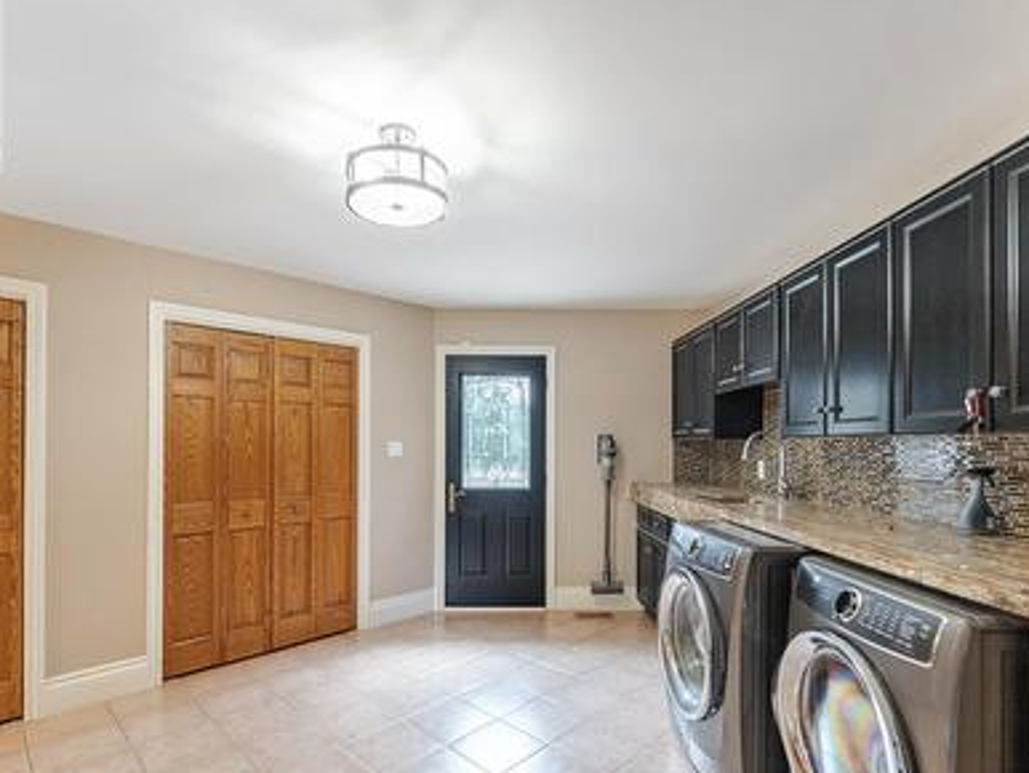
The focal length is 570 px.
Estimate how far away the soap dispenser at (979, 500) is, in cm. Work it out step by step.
Endpoints: (979, 463), (979, 534)
Actual size ≈ 24.9 cm
Apparent size = 534 - 463 = 71 px
Distance = focal length × actual size / apparent size = 570 × 24.9 / 71 = 199.9 cm
